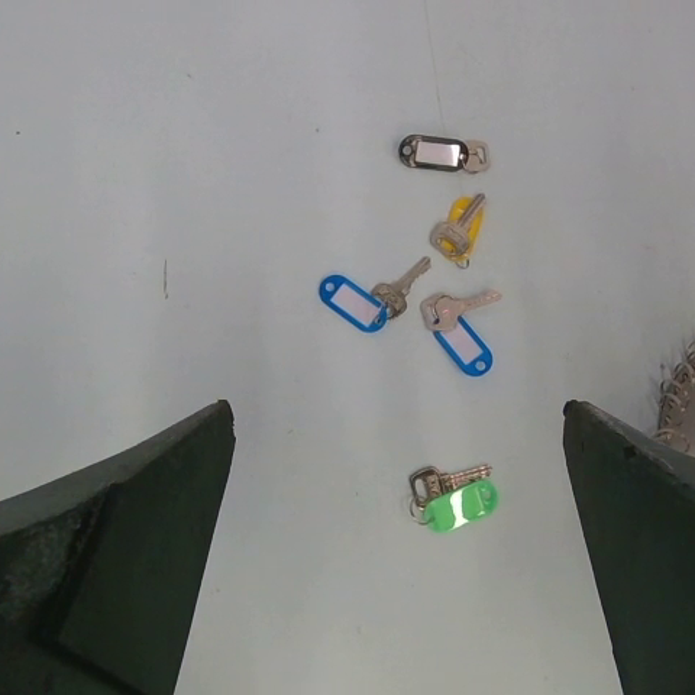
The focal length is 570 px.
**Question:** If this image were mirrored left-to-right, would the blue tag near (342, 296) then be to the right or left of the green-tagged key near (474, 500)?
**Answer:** Right

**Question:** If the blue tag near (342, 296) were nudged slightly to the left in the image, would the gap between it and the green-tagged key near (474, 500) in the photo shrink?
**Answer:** No

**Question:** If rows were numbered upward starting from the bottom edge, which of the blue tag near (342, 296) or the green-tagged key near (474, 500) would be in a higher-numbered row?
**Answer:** The blue tag

